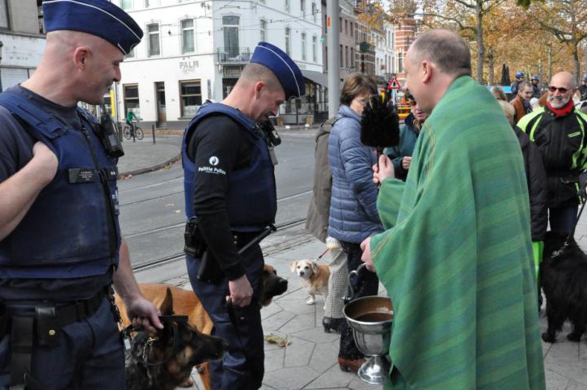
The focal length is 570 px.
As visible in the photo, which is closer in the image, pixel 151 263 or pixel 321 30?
pixel 151 263

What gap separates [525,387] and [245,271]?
1.50 metres

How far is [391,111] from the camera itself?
367 centimetres

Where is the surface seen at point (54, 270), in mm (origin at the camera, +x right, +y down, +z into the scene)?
(-810, 257, 1972)

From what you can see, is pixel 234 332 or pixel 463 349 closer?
pixel 463 349

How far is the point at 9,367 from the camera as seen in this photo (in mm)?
1960

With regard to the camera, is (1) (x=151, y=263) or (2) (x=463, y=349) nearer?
(2) (x=463, y=349)

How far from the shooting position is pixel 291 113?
43673 millimetres

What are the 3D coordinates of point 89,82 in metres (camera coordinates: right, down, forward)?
(-0.73, -0.40, 2.10)

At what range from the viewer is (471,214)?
2025 mm

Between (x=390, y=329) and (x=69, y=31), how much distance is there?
1.70m

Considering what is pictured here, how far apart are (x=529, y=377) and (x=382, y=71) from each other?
75.3m

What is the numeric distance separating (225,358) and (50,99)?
1686 mm

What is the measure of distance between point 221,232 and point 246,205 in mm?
290

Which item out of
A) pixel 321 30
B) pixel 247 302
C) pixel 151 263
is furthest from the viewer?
pixel 321 30

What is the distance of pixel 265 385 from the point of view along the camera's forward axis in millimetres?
4078

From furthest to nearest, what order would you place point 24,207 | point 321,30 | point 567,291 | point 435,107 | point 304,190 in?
1. point 321,30
2. point 304,190
3. point 567,291
4. point 435,107
5. point 24,207

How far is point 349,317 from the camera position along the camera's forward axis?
99.4 inches

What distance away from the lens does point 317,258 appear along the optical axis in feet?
23.6

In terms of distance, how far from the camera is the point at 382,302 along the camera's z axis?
268 centimetres

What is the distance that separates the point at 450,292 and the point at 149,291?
270 cm

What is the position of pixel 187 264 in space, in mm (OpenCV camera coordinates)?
(-575, 378, 3136)

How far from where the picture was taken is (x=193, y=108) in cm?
4298
